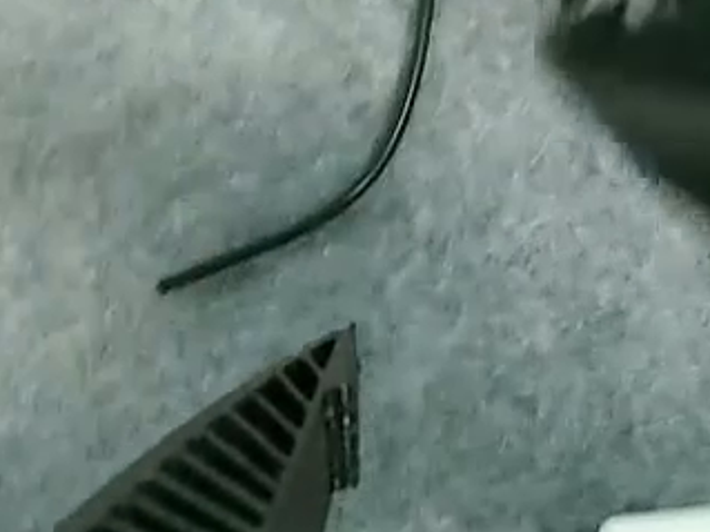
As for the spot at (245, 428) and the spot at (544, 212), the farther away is the spot at (544, 212).
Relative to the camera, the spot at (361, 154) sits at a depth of 23.8 cm.
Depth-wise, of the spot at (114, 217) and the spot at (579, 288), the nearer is the spot at (579, 288).
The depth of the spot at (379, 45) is 24.2 cm.
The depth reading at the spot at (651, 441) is 20.8 cm.
